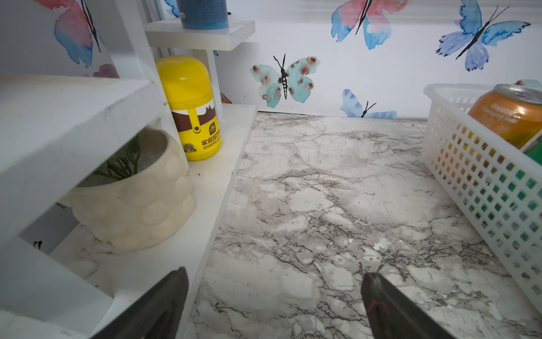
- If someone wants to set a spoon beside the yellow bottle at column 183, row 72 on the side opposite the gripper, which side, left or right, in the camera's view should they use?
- left
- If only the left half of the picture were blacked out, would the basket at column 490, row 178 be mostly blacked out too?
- no
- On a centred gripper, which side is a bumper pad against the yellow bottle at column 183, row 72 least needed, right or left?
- right
